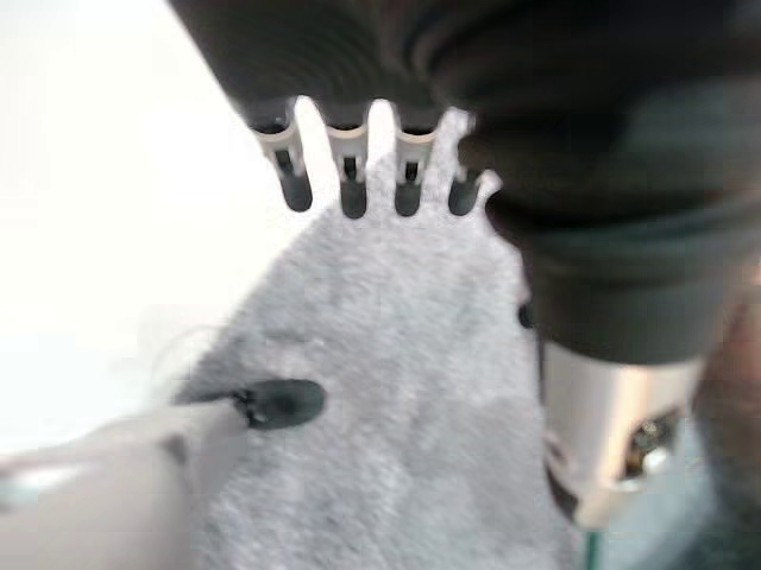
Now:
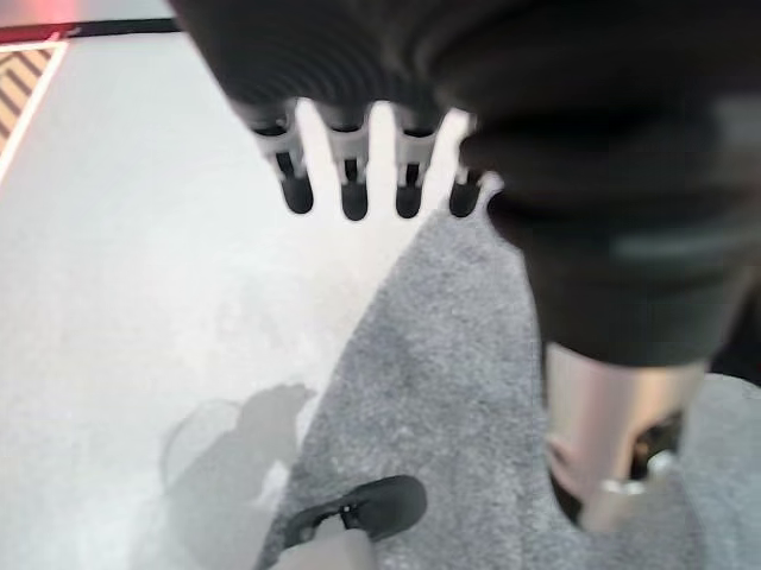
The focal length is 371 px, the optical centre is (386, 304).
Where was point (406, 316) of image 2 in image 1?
[347, 237]
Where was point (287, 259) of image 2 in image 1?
[237, 155]
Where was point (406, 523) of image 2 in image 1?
[299, 419]
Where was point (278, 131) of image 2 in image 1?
on the gripper
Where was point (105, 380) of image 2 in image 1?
[29, 237]
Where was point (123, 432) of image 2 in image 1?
[41, 290]
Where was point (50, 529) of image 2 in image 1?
out of view
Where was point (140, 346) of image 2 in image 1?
[70, 211]
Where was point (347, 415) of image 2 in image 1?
[268, 317]
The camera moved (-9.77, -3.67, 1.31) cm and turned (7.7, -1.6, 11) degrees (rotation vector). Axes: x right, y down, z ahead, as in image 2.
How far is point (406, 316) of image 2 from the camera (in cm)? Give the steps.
Match in image 1: (347, 237)
Lens distortion: small
Without the rotation = (347, 237) rotated by (-7.7, 1.6, -11) degrees = (351, 295)
Shift in x = 351 - 406 = -55 px
Pixels from centre = 351 - 386 = -35 px
Depth = (focal length × move right - pixels from centre × move ahead) / shift = (371 × (-9.77) - (-35) × 1.31) / (-55) = (-3624.67 - (-45.85)) / (-55) = -3578.82 / (-55) = 65.1 cm
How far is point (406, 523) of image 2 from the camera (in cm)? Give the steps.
Match in image 1: (299, 419)
Lens distortion: small
Without the rotation = (299, 419) rotated by (-7.7, 1.6, -11) degrees = (335, 490)
Shift in x = 335 - 406 = -71 px
Pixels from centre = 335 - 386 = -51 px
Depth = (focal length × move right - pixels from centre × move ahead) / shift = (371 × (-9.77) - (-51) × 1.31) / (-71) = (-3624.67 - (-66.81)) / (-71) = -3557.86 / (-71) = 50.1 cm
